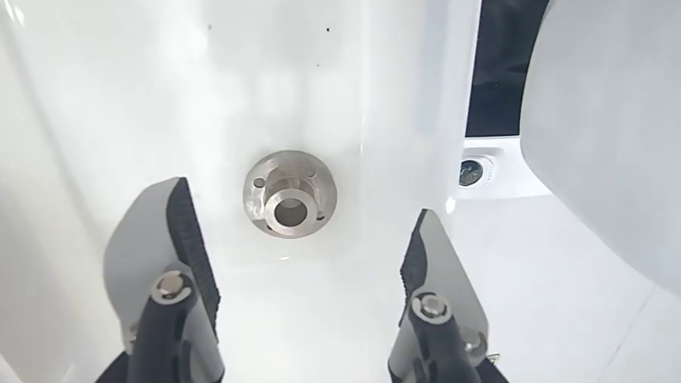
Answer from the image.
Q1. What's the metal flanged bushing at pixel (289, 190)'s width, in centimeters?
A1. roughly 5.4 centimeters

